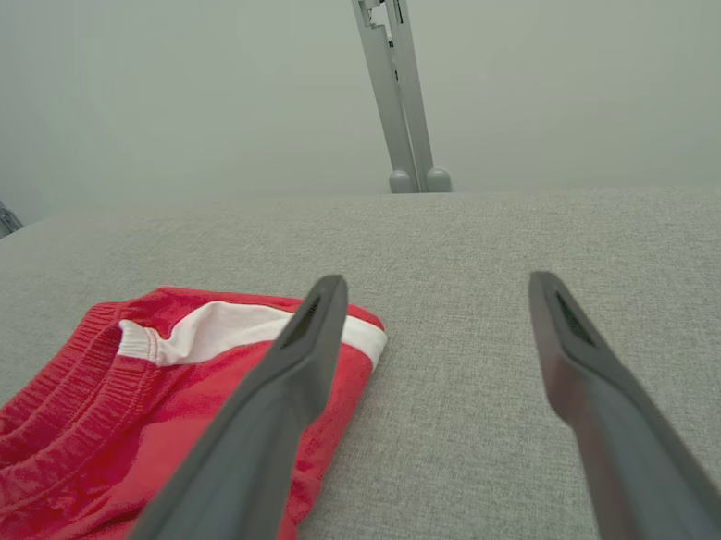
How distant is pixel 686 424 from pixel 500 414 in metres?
0.08

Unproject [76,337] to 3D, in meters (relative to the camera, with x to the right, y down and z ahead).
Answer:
(-0.148, 0.036, 0.259)

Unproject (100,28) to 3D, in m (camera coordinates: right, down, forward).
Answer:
(-0.440, -0.411, 0.805)

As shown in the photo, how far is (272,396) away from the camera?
0.264 feet

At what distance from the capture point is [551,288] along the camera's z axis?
9.6 centimetres

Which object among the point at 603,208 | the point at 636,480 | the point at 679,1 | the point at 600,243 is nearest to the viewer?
the point at 636,480

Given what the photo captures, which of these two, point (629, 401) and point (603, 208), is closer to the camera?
point (629, 401)

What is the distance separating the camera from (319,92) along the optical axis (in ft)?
2.43

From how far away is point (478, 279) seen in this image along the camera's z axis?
0.987 ft

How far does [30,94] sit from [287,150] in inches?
21.60

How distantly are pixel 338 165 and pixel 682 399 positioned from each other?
691 mm

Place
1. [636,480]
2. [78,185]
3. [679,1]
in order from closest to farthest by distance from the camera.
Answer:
1. [636,480]
2. [679,1]
3. [78,185]

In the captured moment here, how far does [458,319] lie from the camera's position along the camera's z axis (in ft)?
0.90

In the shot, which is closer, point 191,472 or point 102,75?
point 191,472

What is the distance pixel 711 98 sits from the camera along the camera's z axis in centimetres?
54.3

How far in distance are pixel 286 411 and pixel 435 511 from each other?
0.482 ft

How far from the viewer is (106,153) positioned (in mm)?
981

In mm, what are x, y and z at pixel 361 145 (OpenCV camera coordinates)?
(3, -211, 776)

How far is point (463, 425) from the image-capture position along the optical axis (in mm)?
221

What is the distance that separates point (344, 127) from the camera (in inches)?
30.10

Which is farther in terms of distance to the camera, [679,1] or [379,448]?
[679,1]

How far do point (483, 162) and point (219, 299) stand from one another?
21.81 inches

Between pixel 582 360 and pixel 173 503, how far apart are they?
0.220 feet
